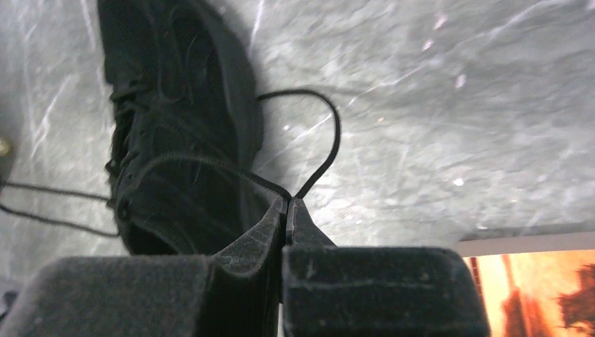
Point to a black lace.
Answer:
(335,149)

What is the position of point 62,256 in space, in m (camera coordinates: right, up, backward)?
(-0.342, -0.127, -0.428)

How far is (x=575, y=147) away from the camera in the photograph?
0.593 ft

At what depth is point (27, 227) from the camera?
44.5cm

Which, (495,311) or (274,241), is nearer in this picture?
(274,241)

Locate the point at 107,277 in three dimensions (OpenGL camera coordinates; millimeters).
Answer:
(-21, -12, -33)

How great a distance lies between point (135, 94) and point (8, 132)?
34.0 centimetres

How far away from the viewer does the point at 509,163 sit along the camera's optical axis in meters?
0.196

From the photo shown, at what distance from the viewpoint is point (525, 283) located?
0.190 m

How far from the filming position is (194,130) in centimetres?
20.8

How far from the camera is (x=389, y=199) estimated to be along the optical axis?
0.758 ft

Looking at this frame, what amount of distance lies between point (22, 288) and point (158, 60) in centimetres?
54.4

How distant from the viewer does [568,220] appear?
0.191 m

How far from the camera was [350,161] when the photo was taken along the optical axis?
0.235m

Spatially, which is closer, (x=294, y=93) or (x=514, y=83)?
(x=514, y=83)

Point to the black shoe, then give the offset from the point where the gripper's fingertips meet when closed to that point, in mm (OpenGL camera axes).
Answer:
[175,119], offset (-81, 51, -56)

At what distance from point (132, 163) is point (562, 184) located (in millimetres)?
271

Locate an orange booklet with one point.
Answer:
(541, 295)

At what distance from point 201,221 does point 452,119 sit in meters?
0.181
